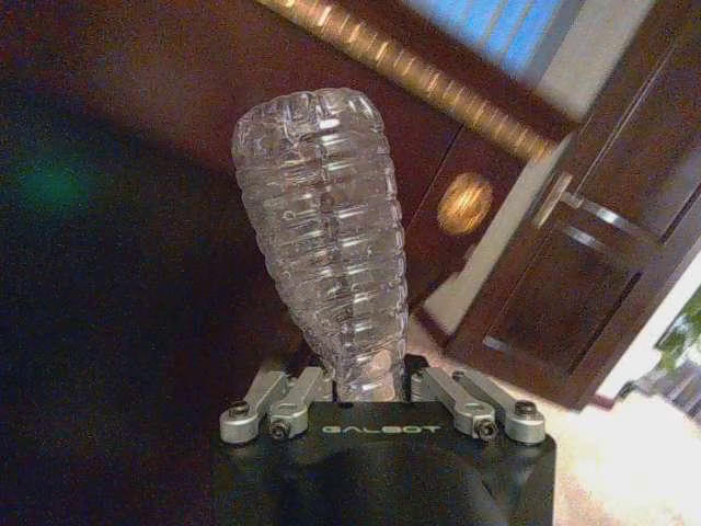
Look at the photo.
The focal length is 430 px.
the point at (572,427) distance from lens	2.06 metres
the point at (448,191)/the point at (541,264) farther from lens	the point at (541,264)
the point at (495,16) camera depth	2.60 metres
